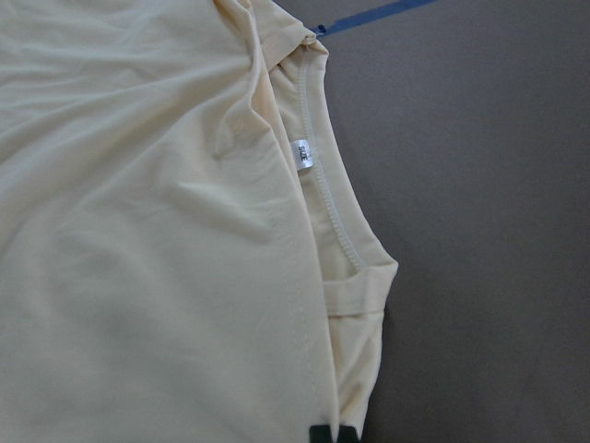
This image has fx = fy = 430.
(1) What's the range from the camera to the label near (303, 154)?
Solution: roughly 9.8 inches
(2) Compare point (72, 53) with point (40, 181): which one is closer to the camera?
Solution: point (40, 181)
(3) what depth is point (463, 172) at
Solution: roughly 9.1 inches
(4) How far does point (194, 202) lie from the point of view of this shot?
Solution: roughly 9.4 inches
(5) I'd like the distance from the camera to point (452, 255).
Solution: roughly 8.4 inches
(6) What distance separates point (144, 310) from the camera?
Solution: roughly 8.6 inches
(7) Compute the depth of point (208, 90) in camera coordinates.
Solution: roughly 10.6 inches
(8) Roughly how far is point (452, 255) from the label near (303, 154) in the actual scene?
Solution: roughly 3.9 inches
